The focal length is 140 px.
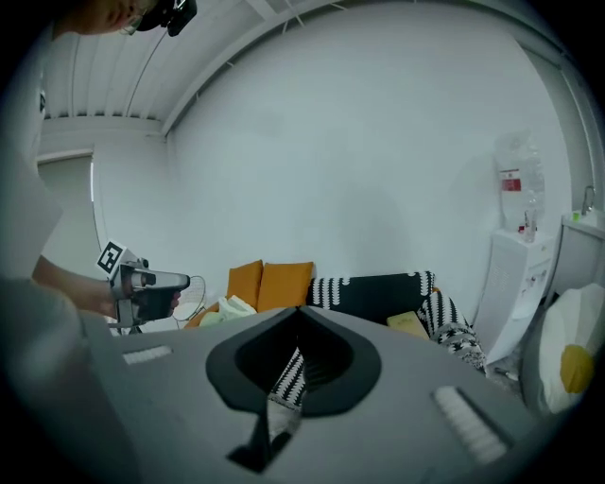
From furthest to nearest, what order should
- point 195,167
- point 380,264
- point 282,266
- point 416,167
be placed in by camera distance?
1. point 195,167
2. point 282,266
3. point 380,264
4. point 416,167

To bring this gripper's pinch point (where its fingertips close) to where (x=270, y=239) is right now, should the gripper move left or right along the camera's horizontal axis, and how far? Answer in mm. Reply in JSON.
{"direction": "left", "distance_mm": 213}

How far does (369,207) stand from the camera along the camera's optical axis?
2.425ft

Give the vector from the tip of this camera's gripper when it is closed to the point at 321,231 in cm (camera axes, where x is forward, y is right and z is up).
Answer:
(78.4, 14.5, 9.5)

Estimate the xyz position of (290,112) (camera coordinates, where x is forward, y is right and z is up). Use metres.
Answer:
(0.759, -0.060, 0.826)

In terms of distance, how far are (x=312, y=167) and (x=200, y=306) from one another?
1695mm

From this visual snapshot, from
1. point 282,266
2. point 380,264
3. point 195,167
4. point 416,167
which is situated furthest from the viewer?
point 195,167

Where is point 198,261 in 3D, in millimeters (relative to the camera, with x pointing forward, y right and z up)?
(1558, -1274, -296)

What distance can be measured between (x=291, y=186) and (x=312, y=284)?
674mm

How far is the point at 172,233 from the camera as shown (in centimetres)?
142.3

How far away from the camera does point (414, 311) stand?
2.070ft

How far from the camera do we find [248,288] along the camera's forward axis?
107.3 centimetres

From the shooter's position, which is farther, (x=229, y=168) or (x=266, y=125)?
(x=229, y=168)

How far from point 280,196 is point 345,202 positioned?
0.437 metres

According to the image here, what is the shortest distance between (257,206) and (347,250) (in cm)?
71.3

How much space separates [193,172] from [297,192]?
128.9 centimetres

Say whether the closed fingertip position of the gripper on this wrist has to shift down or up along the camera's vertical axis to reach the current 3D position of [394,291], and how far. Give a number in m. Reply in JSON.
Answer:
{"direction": "down", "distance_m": 0.258}

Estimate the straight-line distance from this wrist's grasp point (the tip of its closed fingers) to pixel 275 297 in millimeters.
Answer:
895

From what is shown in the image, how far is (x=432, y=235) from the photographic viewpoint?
61.6cm

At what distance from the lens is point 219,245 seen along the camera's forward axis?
132.6cm

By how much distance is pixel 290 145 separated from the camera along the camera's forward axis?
82.7 centimetres

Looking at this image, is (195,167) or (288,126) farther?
(195,167)

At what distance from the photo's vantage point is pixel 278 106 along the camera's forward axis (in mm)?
775

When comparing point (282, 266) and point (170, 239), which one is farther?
point (170, 239)

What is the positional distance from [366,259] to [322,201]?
0.438 m

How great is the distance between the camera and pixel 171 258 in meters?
1.378

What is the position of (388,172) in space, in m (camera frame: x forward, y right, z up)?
(0.650, 0.467, 0.346)
